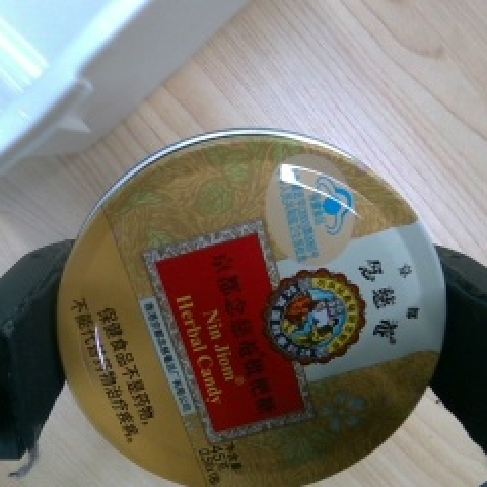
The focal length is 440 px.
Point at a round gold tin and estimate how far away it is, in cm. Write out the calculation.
Position in the image: (254, 307)
Endpoints: (59, 307), (445, 307)
Apparent span = 445 − 59 = 386 px
True span ≈ 5.9 cm
Distance = focal length × true span ÷ apparent span = 440 × 5.9 ÷ 386 = 6.7 cm
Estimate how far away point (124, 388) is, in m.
0.070
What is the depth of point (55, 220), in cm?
23.4
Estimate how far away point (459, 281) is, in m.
0.075
